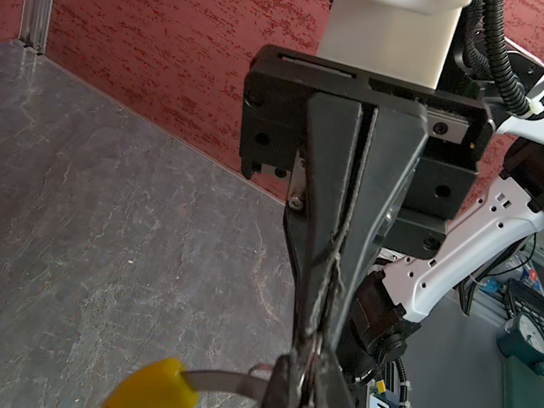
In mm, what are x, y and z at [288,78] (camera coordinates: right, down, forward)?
(7, -45, 146)

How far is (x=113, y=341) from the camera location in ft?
1.60

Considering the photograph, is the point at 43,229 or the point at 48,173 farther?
the point at 48,173

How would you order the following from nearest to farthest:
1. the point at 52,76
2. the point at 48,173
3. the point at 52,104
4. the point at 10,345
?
the point at 10,345
the point at 48,173
the point at 52,104
the point at 52,76

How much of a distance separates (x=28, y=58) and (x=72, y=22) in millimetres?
112

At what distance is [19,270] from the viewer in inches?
19.47

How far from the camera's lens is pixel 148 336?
1.664 ft

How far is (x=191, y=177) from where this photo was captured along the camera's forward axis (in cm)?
72.1

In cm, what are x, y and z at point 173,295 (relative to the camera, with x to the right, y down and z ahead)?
(-12.6, 10.8, 55.6)

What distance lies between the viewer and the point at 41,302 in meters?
0.48

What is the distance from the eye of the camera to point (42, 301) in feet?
1.58

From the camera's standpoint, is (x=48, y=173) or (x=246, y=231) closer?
(x=48, y=173)

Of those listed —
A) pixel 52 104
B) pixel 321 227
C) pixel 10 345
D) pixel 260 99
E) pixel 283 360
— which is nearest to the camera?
pixel 283 360

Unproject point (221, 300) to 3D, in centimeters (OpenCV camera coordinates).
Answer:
(-6.6, 12.1, 58.1)

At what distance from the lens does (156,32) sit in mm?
756

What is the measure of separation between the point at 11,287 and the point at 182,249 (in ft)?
0.67

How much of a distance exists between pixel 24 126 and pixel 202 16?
1.111ft

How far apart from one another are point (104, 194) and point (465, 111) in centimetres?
56.6

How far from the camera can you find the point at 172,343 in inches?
20.21

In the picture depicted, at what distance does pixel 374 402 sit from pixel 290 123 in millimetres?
522

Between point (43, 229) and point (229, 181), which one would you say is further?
point (229, 181)

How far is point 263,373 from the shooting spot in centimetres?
46.4

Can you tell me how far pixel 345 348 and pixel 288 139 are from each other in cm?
42.7
